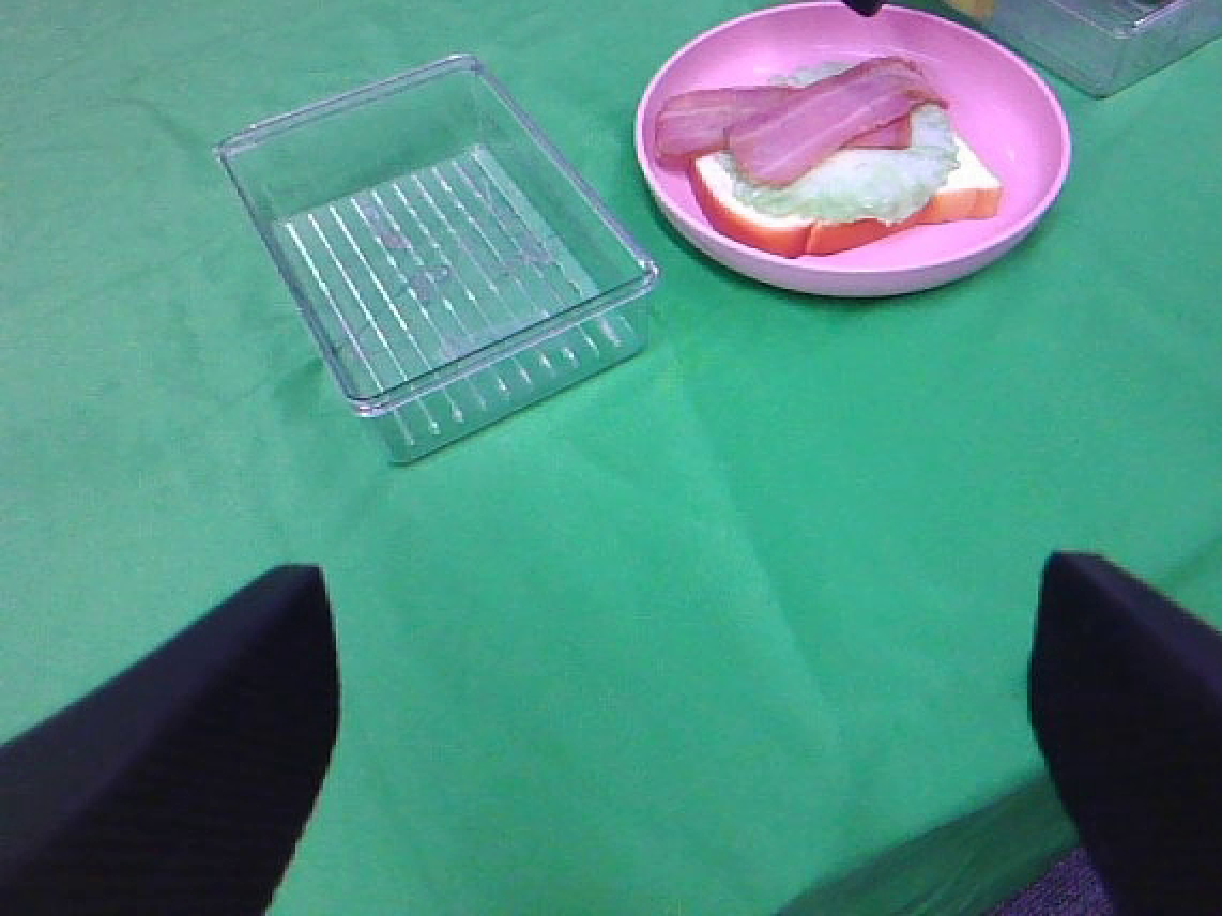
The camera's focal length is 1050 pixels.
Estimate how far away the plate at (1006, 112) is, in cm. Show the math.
True span ≈ 20.8 cm
Edge pixels: (636, 147), (1068, 147)
Span in the image = 1068 − 636 = 432 px
Depth = focal length × true span ÷ span in the image = 1050 × 20.8 ÷ 432 = 50.6 cm
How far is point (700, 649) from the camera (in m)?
0.378
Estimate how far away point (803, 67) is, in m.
0.584
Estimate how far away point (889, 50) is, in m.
0.582
